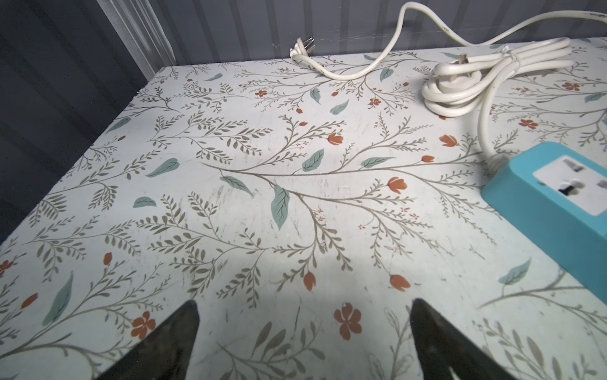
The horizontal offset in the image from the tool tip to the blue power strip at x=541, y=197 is 0.15 m right.
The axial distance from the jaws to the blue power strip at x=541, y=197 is 0.05 m.
